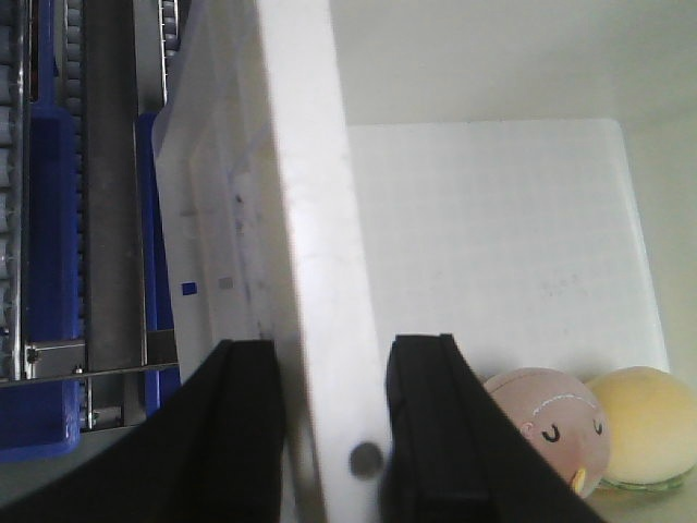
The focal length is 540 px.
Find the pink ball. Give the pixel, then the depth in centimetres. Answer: [552, 426], 27.9 centimeters
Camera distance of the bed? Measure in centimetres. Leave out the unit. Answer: Not in frame.
